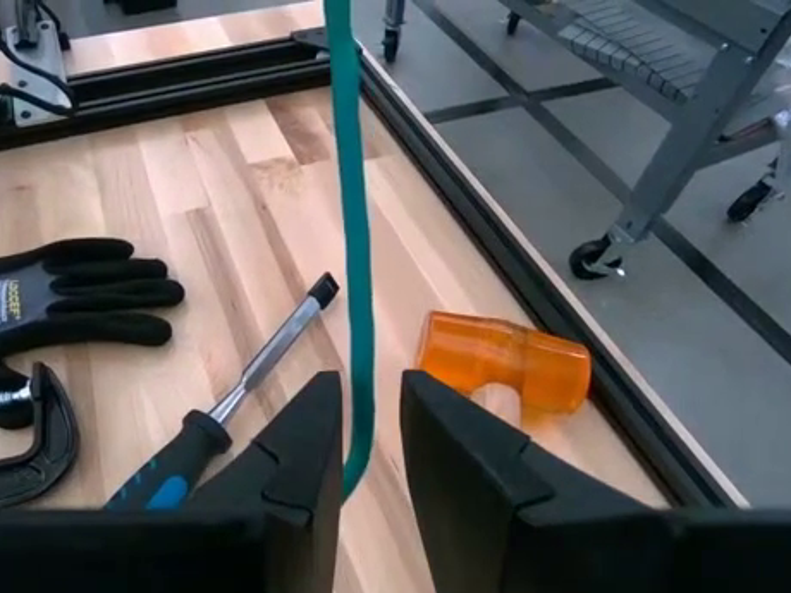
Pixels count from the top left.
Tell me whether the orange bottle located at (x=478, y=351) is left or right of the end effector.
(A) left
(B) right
B

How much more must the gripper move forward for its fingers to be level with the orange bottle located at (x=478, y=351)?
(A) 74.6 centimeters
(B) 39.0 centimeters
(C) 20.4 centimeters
C

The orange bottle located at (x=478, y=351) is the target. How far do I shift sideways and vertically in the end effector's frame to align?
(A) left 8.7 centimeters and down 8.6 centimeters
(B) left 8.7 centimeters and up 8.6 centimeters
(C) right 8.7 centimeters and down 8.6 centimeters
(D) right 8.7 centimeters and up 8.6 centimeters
C

